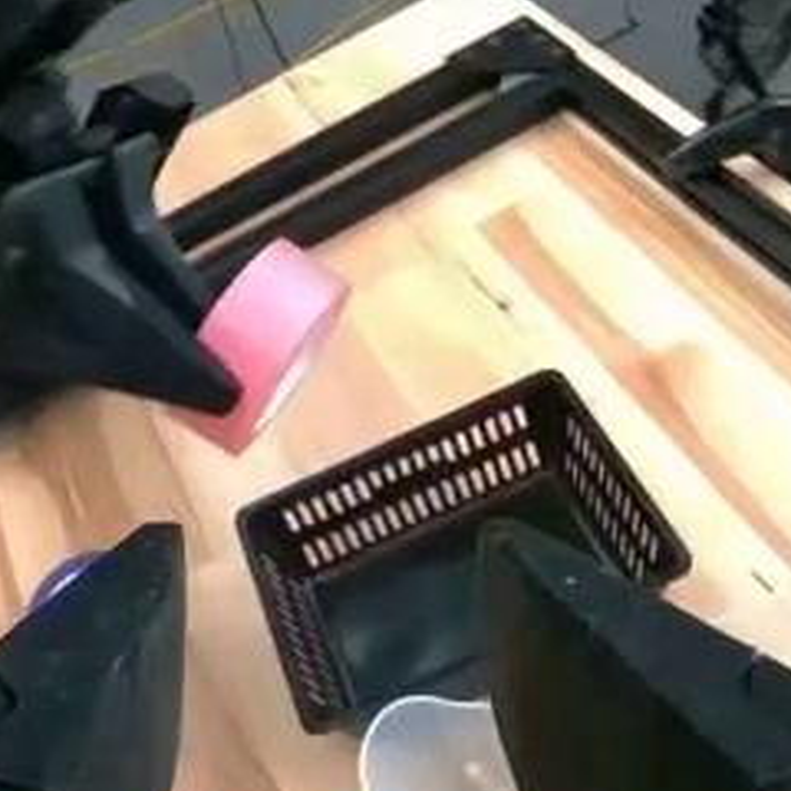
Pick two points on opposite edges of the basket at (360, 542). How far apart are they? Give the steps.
True span ≈ 15.5 cm
Edge pixels: (275, 639), (631, 476)
Span in the image = √((631 − 275)² + (639 − 476)²) = 392 px
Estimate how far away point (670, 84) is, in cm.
184.3
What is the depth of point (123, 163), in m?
0.305
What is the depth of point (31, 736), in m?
0.064
